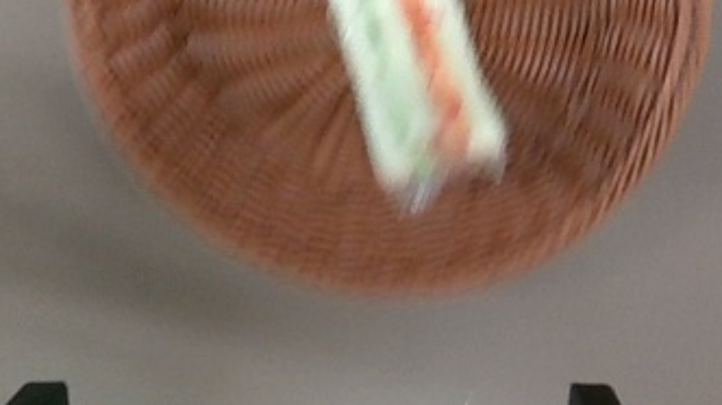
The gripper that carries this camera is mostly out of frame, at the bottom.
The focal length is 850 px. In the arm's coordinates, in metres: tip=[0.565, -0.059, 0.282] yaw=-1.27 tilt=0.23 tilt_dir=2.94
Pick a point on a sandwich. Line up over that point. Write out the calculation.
Sandwich: pixel (412, 38)
Where the gripper would land: (404, 97)
Error right in the image ≈ 0.002 m
Error up in the image ≈ 0.018 m
Image right, in the arm's axes = (cos(yaw), sin(yaw)) = (cos(-1.27), sin(-1.27)) = (0.296, -0.955)
Image up, in the arm's axes = (-sin(yaw), cos(yaw)) = (0.955, 0.296)
Move = error right × image right + error up × image up = 0.002 × (0.296, -0.955) + 0.018 × (0.955, 0.296) = (0.018, 0.003) m
Goal = tip + move = (0.565, -0.059) + (0.018, 0.003) = (0.583, -0.056) m
Distance to move = √(0.018² + 0.003²) = 0.018 m
Lined up already (within 0.02 m)? 0.018 < 0.02, so yes
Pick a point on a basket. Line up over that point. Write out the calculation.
Basket: pixel (188, 29)
Where the gripper would land: (404, 97)
Error right in the image ≈ -0.122 m
Error up in the image ≈ -0.003 m
Image right, in the arm's axes = (cos(yaw), sin(yaw)) = (cos(-1.27), sin(-1.27)) = (0.296, -0.955)
Image up, in the arm's axes = (-sin(yaw), cos(yaw)) = (0.955, 0.296)
Move = error right × image right + error up × image up = -0.122 × (0.296, -0.955) + (-0.003) × (0.955, 0.296) = (-0.039, 0.116) m
Goal = tip + move = (0.565, -0.059) + (-0.039, 0.116) = (0.526, 0.057) m
Distance to move = √((-0.039)² + 0.116²) = 0.122 m
Lined up already (within 0.02 m)? 0.122 ≥ 0.02, so no
